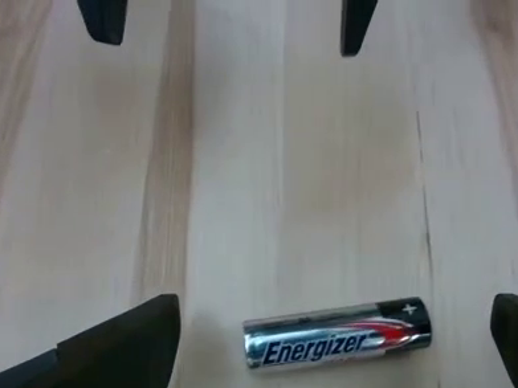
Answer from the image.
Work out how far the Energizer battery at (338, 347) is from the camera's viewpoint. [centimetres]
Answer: It's roughly 11 cm from the lens.
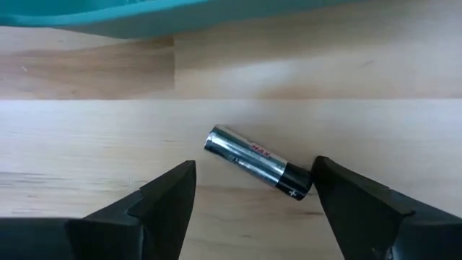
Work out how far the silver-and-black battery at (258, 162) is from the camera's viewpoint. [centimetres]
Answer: It's roughly 10 cm from the lens.
